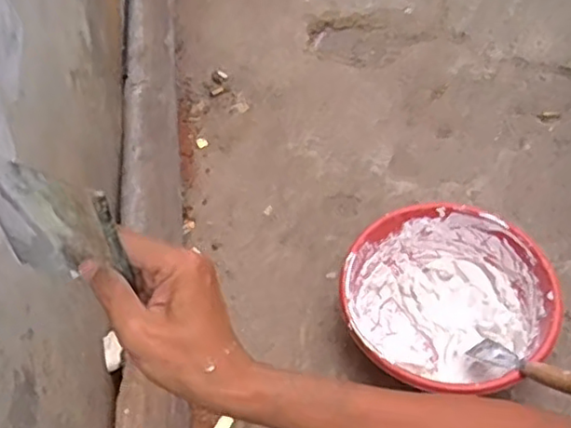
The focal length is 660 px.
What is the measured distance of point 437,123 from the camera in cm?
108.2

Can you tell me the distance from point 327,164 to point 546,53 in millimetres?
491

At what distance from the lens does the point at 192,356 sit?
36.2cm

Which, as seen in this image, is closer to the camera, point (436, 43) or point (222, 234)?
point (222, 234)

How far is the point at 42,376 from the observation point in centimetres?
54.8

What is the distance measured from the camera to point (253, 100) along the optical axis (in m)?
1.16

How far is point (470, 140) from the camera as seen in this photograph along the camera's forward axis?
1069mm

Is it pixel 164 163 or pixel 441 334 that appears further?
pixel 164 163

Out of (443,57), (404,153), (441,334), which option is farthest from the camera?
(443,57)

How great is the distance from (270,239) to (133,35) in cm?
46.4

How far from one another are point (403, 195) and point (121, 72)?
50.1 centimetres

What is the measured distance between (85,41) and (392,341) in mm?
548

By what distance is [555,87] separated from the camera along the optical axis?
3.702 feet

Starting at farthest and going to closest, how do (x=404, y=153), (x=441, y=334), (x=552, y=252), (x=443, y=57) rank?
(x=443, y=57) → (x=404, y=153) → (x=552, y=252) → (x=441, y=334)

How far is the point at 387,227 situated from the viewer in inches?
33.63

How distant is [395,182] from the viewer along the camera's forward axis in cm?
100.7

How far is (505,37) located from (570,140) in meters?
0.27

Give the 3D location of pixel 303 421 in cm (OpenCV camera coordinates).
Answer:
(1.0, 11.6, 36.9)

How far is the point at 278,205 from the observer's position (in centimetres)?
98.9

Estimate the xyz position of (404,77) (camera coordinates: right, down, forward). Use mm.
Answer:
(212, -243, 1152)

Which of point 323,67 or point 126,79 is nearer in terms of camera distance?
point 126,79

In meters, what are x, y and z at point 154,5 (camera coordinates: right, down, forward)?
(-0.235, -0.377, 1.199)

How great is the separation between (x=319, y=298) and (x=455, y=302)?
0.18 m
